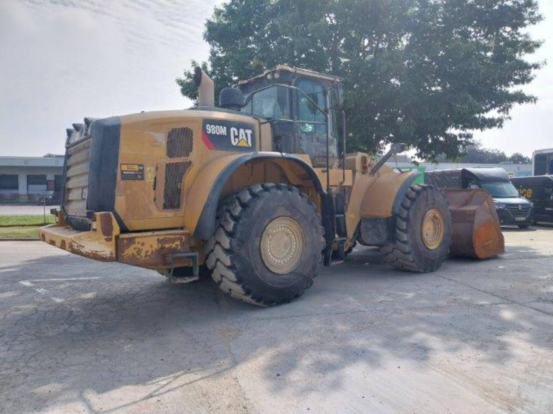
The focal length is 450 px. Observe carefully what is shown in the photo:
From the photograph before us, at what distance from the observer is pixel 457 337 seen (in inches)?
165

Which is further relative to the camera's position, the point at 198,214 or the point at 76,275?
the point at 76,275

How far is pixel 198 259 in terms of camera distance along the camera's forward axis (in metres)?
4.86

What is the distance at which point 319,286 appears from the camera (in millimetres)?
6457

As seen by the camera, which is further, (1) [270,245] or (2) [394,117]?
(2) [394,117]

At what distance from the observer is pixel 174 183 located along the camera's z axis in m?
4.82

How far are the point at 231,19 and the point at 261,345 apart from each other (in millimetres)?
11397

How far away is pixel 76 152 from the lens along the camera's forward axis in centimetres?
524

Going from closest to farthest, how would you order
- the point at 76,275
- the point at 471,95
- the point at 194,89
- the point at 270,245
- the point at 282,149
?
the point at 270,245
the point at 282,149
the point at 76,275
the point at 471,95
the point at 194,89

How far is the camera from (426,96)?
11.0m

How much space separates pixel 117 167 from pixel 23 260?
6.33m

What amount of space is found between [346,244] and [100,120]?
3.98 meters

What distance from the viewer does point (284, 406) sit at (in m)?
2.94

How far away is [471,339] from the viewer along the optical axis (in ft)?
13.5

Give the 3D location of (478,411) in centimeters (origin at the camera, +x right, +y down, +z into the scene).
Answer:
(128, 130, 286)

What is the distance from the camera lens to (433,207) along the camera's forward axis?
24.3ft

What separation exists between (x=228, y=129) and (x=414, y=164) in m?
9.66

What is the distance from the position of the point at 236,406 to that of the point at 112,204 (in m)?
2.44

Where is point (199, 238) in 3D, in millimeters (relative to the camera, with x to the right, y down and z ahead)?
(-799, 325, 4676)

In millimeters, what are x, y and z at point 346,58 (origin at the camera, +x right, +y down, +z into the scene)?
(1820, -3847, 11695)

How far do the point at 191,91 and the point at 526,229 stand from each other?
12.8 metres

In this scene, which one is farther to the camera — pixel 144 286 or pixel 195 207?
pixel 144 286

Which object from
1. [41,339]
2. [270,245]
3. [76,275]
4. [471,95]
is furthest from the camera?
[471,95]
